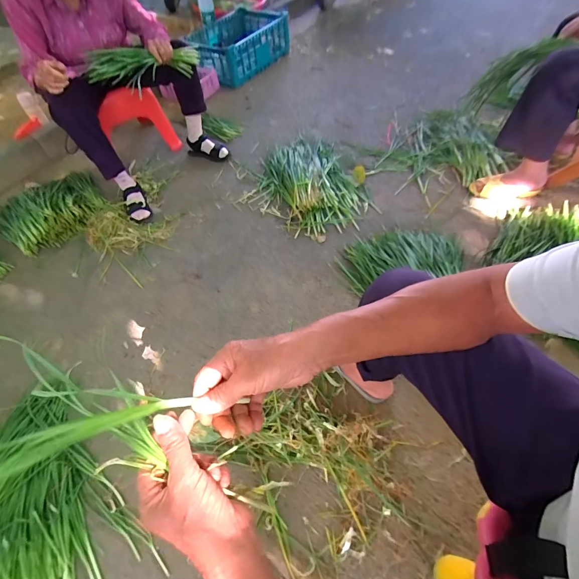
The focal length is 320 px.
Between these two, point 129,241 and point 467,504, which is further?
point 129,241

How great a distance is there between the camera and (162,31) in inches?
46.99

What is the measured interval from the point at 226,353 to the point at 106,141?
1.190m

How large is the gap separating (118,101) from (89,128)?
0.258 metres

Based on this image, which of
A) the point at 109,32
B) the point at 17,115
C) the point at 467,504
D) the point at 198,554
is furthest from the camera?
the point at 17,115

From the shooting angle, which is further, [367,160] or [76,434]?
[367,160]

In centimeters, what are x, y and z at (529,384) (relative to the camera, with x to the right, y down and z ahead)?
(30.8, 12.2, 41.7)

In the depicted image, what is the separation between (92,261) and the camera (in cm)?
119.3

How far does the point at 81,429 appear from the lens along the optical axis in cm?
28.6

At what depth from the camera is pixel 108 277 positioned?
1151 mm

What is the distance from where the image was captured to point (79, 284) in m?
1.149

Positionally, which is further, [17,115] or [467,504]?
[17,115]

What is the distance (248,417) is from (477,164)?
1.291 m

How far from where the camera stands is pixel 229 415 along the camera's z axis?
0.347 metres

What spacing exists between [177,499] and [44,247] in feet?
4.369

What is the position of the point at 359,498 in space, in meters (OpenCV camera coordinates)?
(0.154, 0.460, 0.711)

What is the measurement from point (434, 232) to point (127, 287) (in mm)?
1068

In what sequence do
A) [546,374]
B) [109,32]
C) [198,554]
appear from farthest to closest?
1. [109,32]
2. [546,374]
3. [198,554]

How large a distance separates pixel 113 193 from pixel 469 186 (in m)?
1.422

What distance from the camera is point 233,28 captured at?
1973mm

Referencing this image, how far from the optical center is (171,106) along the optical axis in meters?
1.801

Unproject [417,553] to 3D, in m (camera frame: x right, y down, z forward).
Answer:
(0.258, 0.530, 0.652)

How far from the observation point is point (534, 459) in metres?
0.418
